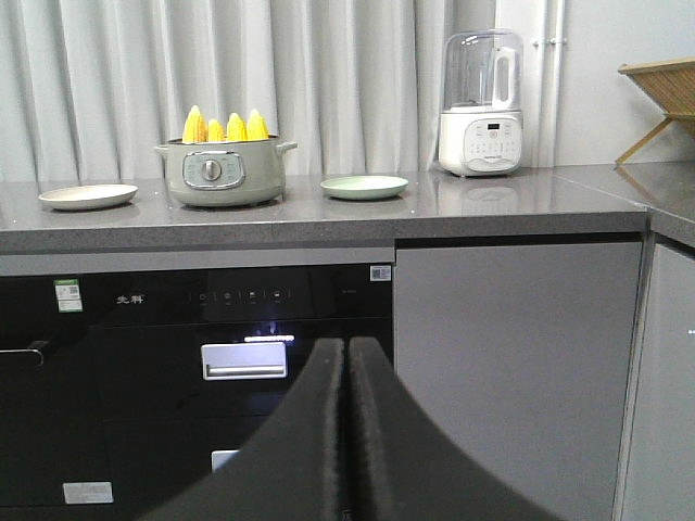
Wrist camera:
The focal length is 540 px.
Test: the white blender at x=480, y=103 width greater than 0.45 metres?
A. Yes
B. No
B. No

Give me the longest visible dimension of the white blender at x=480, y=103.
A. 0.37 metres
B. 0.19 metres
A. 0.37 metres

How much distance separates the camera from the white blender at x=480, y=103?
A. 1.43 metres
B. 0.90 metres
A. 1.43 metres

